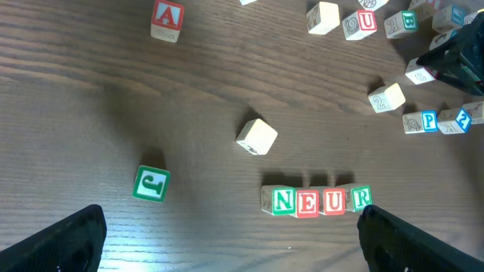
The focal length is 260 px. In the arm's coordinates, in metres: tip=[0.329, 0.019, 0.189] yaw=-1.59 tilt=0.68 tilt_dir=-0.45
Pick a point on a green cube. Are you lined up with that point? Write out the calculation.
Green cube: at (152, 179)
Where the gripper would land if lowered straight down: (169, 184)
Offset right in the picture ≈ -0.019 m
Offset up in the picture ≈ 0.007 m
Picture right, in the arm's axes = (cos(yaw), sin(yaw)) = (cos(-1.59), sin(-1.59)) = (-0.019, -1.000)
Picture up, in the arm's axes = (-sin(yaw), cos(yaw)) = (1.000, -0.019)
Move = offset right × picture right + offset up × picture up = -0.019 × (-0.019, -1.000) + 0.007 × (1.000, -0.019) = (0.007, 0.019) m
Target = tip + move = (0.329, 0.019) + (0.007, 0.019) = (0.336, 0.038) m
Distance to move = √(0.007² + 0.019²) = 0.02025 m
Lined up (within 0.02 m)? 0.02025 ≥ 0.02, so no
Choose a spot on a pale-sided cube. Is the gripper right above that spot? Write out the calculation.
Pale-sided cube: at (322, 16)
Where the gripper would land if lowered straight down: (169, 184)
Offset right in the picture ≈ 0.180 m
Offset up in the picture ≈ 0.213 m
Picture right, in the arm's axes = (cos(yaw), sin(yaw)) = (cos(-1.59), sin(-1.59)) = (-0.019, -1.000)
Picture up, in the arm's axes = (-sin(yaw), cos(yaw)) = (1.000, -0.019)
Move = offset right × picture right + offset up × picture up = 0.180 × (-0.019, -1.000) + 0.213 × (1.000, -0.019) = (0.210, -0.184) m
Target = tip + move = (0.329, 0.019) + (0.210, -0.184) = (0.539, -0.165) m
Distance to move = √(0.210² + (-0.184)²) = 0.279 m
Lined up (within 0.02 m)? 0.279 ≥ 0.02, so no
